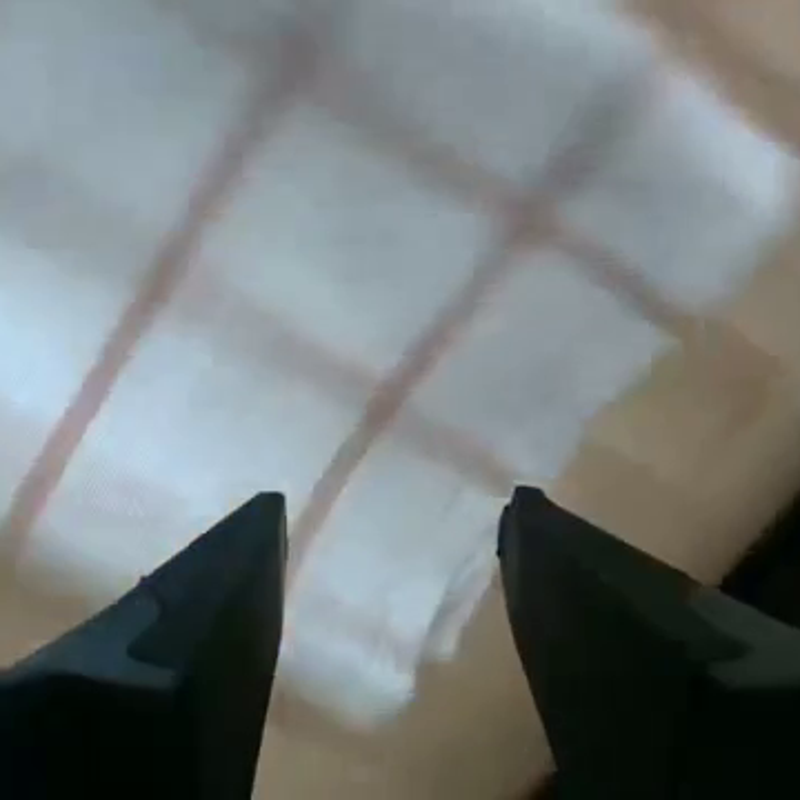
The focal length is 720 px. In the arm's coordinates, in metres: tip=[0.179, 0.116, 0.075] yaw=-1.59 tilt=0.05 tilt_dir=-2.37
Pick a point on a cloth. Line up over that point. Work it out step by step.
Cloth: at (96, 265)
Spot straight below the gripper: (361, 344)
Error right in the picture ≈ -0.067 m
Error up in the picture ≈ 0.022 m
Picture right, in the arm's axes = (cos(yaw), sin(yaw)) = (cos(-1.59), sin(-1.59)) = (-0.019, -1.000)
Picture up, in the arm's axes = (-sin(yaw), cos(yaw)) = (1.000, -0.019)
Move = error right × picture right + error up × picture up = -0.067 × (-0.019, -1.000) + 0.022 × (1.000, -0.019) = (0.023, 0.067) m
Target = tip + move = (0.179, 0.116) + (0.023, 0.067) = (0.202, 0.183) m
Distance to move = √(0.023² + 0.067²) = 0.071 m
Lined up before moving (within 0.02 m)? 0.071 ≥ 0.02, so no
